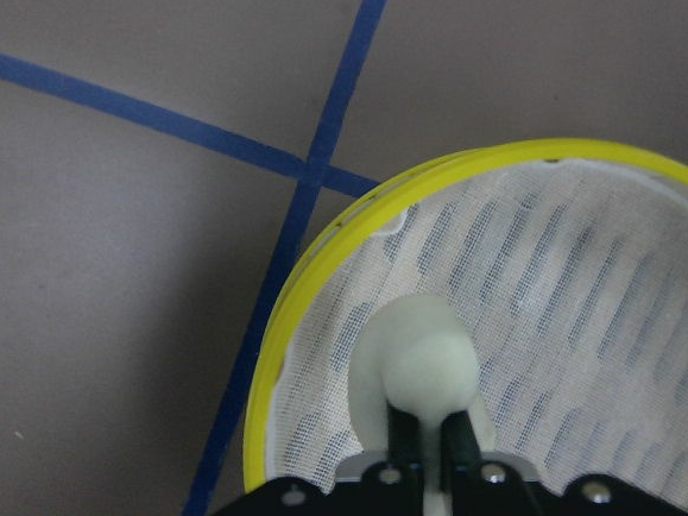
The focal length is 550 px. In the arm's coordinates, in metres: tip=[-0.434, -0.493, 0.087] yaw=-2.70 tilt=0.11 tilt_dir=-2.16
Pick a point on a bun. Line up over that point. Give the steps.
Bun: pixel (421, 360)
Spot straight below the gripper: (390, 350)
Offset right in the picture ≈ -0.003 m
Offset up in the picture ≈ 0.024 m
Picture right, in the arm's axes = (cos(yaw), sin(yaw)) = (cos(-2.70), sin(-2.70)) = (-0.904, -0.427)
Picture up, in the arm's axes = (-sin(yaw), cos(yaw)) = (0.427, -0.904)
Move = offset right * picture right + offset up * picture up = -0.003 * (-0.904, -0.427) + 0.024 * (0.427, -0.904) = (0.013, -0.020) m
Target = tip + move = (-0.434, -0.493) + (0.013, -0.020) = (-0.421, -0.513) m
Distance to move = sqrt(0.013^2 + (-0.020)^2) = 0.024 m
Lined up before moving (within 0.02 m)? 0.024 >= 0.02, so no
